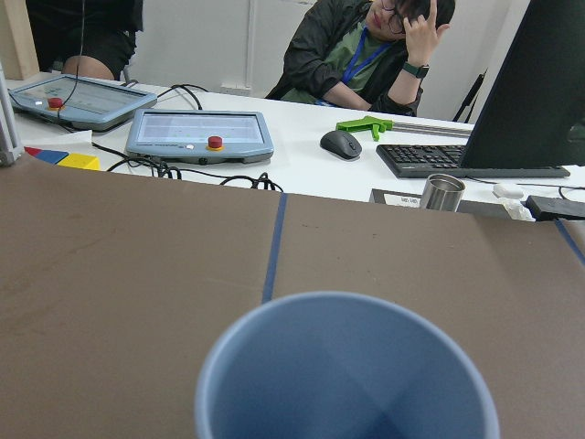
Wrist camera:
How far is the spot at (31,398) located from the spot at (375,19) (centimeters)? 136.1 cm.
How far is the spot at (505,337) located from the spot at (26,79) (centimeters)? 129.9 cm.
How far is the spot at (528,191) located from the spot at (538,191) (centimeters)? 2.5 cm.
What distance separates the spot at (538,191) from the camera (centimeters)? 92.1 cm.
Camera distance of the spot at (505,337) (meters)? 0.420 m.
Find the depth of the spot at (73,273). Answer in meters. 0.430 m.
